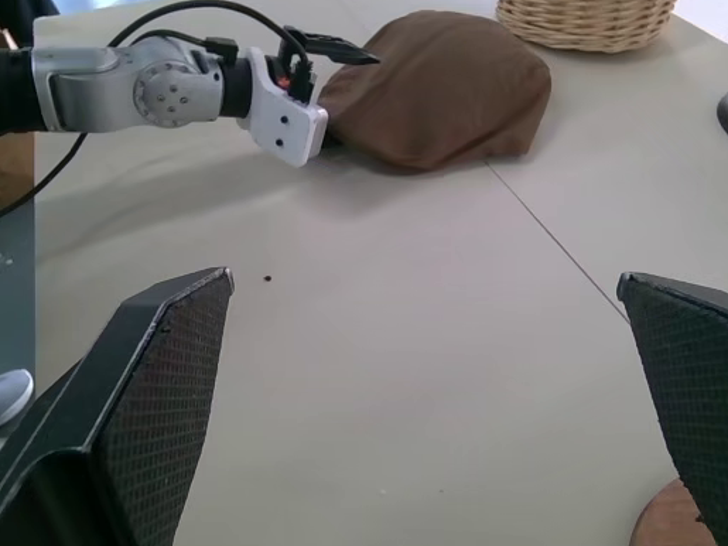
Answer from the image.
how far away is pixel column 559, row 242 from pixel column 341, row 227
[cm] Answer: That's roughly 18 centimetres.
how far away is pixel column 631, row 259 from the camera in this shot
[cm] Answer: Depth: 44 centimetres.
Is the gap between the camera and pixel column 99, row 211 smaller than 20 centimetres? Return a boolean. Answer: false
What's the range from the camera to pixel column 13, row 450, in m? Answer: The camera is 0.06 metres from pixel column 13, row 450.
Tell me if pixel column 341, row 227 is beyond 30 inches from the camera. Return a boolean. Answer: false
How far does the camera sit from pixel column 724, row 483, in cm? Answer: 8 centimetres, roughly.
